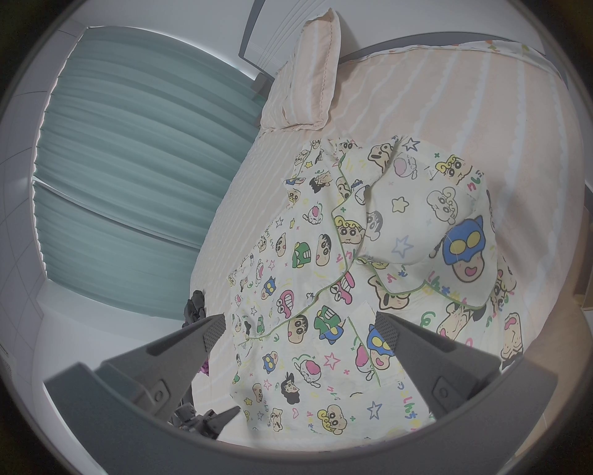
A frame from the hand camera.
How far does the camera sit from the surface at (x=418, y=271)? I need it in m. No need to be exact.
0.13 m
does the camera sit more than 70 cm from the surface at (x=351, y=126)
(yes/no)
no
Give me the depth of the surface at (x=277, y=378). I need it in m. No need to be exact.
0.24 m
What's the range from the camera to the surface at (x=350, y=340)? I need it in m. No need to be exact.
0.17 m
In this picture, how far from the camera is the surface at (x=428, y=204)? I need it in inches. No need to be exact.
6 in
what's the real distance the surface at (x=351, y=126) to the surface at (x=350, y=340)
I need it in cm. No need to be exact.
40 cm
